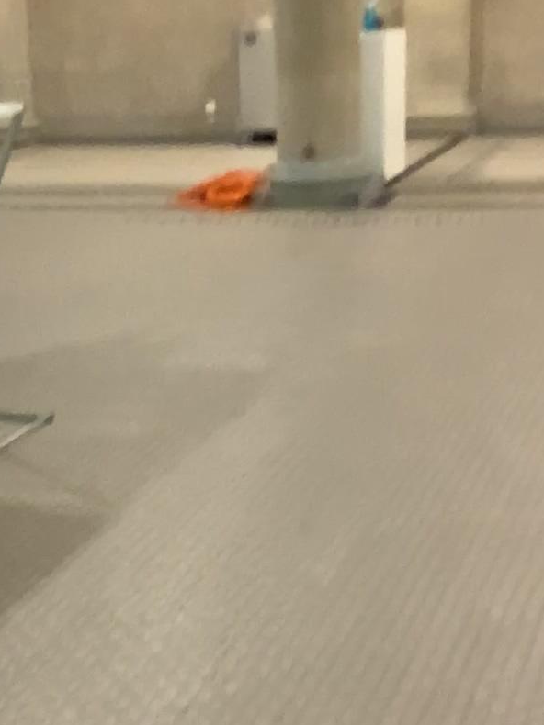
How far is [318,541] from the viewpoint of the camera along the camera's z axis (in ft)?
12.9

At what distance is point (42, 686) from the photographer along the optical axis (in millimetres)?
3133

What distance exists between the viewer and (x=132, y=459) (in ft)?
15.1

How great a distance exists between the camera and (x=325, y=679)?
3.16 meters

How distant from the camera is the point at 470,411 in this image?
15.9 feet

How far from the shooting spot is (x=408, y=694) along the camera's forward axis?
310cm
